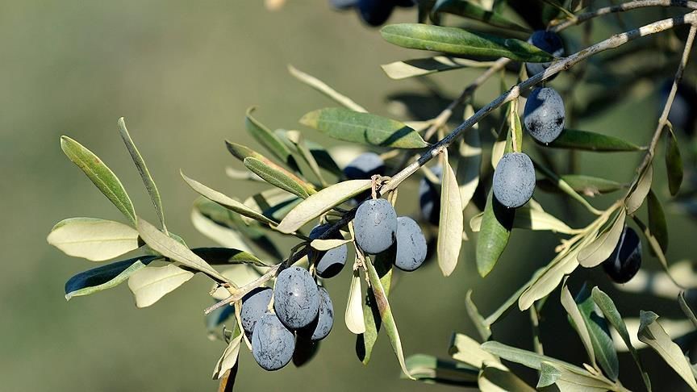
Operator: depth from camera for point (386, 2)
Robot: 50.7 centimetres
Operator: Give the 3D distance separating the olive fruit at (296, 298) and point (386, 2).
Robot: 19.7 centimetres
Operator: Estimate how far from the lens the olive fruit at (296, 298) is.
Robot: 34.5 centimetres
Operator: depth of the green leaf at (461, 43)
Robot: 39.8 centimetres
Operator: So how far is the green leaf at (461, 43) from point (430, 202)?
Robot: 6.9 centimetres
